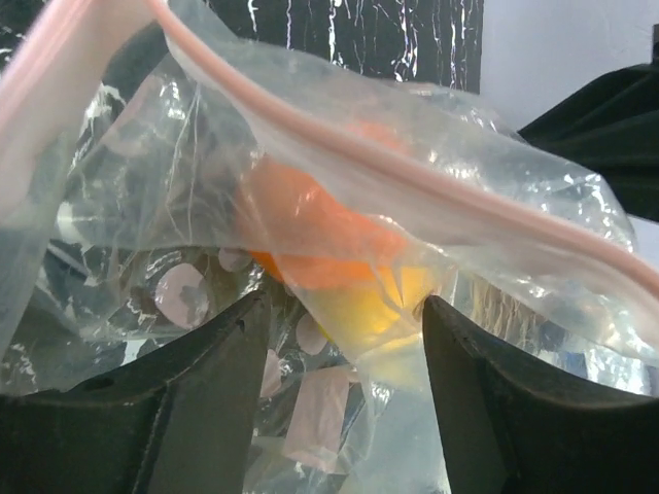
Query: Is the spot at pixel (18, 284) more than 0.17 meters from where the picture was taken?
[A] Yes [B] No
Result: B
Query: Is the spot at pixel (174, 261) more than 0.3 meters from where the picture was taken?
[A] No [B] Yes
Result: A
Query: Is the spot at pixel (279, 187) more than 0.4 meters from where the picture was taken?
[A] No [B] Yes
Result: A
Query: Is the spot at pixel (181, 429) more than 0.04 meters from where the picture was taken?
[A] No [B] Yes
Result: B
